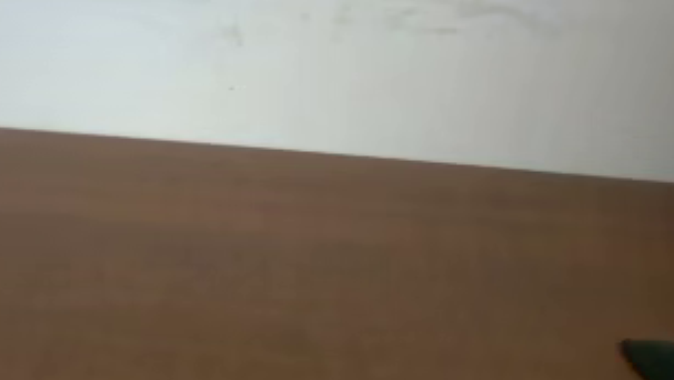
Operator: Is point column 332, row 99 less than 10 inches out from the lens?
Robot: No.
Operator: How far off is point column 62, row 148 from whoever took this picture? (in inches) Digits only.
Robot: 23.6
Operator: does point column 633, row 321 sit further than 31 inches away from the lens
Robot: No.
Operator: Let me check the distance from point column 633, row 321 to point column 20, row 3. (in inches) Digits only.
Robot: 20.3
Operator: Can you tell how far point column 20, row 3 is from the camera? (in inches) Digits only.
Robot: 22.6
